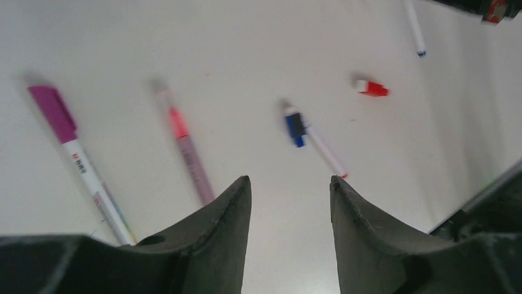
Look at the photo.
In the gripper's forward direction, the gap from the tips to the magenta cap measures 75 mm.
